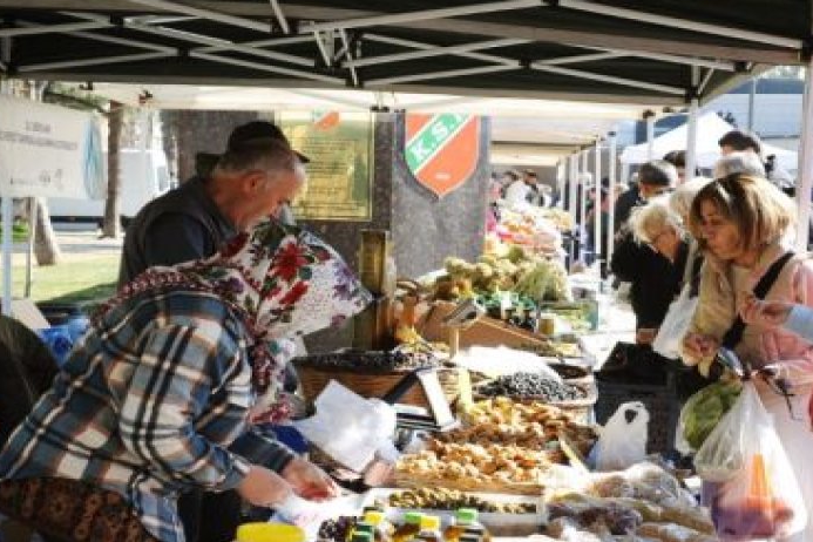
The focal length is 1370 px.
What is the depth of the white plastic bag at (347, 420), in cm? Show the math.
Opposite edges: (315, 398), (395, 459)
Real span ≈ 29.5 cm
Span in pixels = √((395 - 315)² + (459 - 398)²) = 101 px
Distance from the camera = focal length · real span / span in pixels = 1370 · 29.5 / 101 = 400.1 cm
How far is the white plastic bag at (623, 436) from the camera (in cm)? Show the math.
Opposite edges: (622, 403), (622, 470)
Real span ≈ 25.2 cm
Span in pixels = 470 - 403 = 67 px
Distance from the camera = focal length · real span / span in pixels = 1370 · 25.2 / 67 = 515.3 cm
